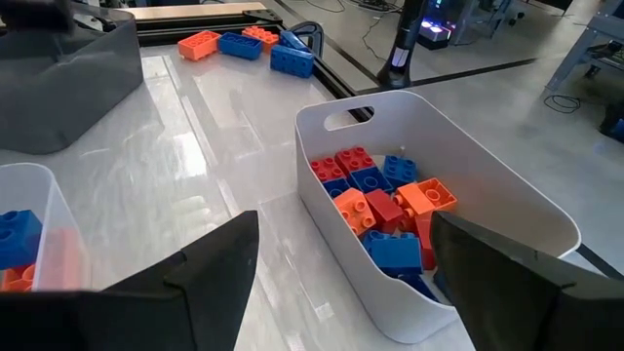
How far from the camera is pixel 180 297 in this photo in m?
0.058

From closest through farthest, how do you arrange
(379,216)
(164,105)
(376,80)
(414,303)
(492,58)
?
(414,303) < (379,216) < (164,105) < (376,80) < (492,58)

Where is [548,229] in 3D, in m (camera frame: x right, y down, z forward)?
(0.169, 0.039, 0.223)

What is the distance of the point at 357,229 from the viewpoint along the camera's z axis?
258mm

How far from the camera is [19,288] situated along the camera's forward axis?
0.643ft

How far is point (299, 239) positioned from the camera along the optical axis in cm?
27.8

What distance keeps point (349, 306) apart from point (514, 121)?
2.280m

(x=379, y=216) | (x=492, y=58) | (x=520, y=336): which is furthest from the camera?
(x=492, y=58)

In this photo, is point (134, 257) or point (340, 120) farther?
point (340, 120)

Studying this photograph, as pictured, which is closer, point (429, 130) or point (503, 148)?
point (429, 130)

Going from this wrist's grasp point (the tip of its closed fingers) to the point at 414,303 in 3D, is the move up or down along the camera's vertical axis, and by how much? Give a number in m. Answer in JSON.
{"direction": "down", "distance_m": 0.052}

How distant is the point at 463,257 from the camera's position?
8.6 centimetres

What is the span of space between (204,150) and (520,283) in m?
0.328

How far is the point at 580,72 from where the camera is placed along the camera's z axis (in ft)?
8.960

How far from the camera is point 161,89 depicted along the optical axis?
424 millimetres

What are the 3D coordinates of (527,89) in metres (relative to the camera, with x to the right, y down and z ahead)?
(1.671, -0.657, 2.412)

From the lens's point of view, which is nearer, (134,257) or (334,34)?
(134,257)

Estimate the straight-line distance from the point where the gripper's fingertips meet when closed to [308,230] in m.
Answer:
0.180

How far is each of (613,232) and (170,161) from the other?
192.2 cm

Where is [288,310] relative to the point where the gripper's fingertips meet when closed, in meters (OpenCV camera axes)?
(-0.028, 0.082, 0.123)

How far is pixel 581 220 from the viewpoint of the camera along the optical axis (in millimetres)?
1478

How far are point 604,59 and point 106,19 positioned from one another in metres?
3.122

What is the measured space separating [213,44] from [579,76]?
3.346 m

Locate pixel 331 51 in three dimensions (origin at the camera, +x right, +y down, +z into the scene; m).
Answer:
(0.168, -0.997, 2.550)

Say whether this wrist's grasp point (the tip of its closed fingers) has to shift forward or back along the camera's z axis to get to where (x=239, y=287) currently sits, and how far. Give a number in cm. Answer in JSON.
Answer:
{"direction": "back", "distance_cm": 2.3}

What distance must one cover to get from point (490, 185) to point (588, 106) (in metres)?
2.818

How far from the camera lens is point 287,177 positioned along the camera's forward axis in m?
0.329
